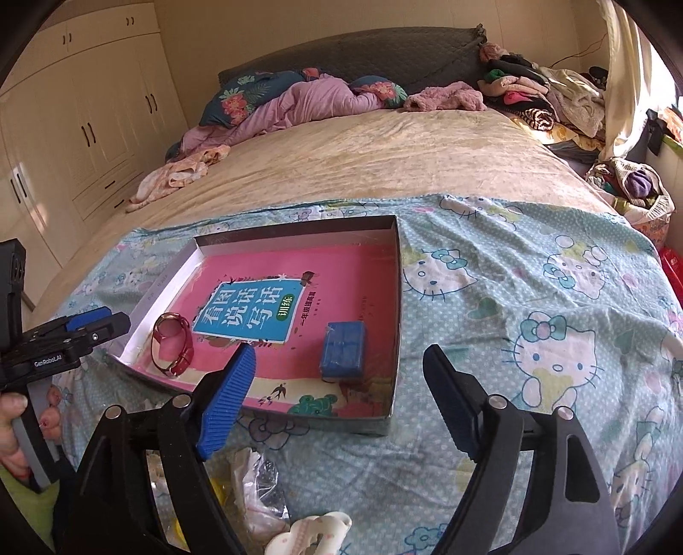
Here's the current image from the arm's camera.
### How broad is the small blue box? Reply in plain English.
I'd put it at 29 millimetres.

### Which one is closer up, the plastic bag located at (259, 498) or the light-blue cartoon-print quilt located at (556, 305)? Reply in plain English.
Pretty sure it's the plastic bag.

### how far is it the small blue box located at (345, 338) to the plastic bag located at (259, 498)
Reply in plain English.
roughly 133 millimetres

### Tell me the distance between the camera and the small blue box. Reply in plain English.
The depth is 190 millimetres.

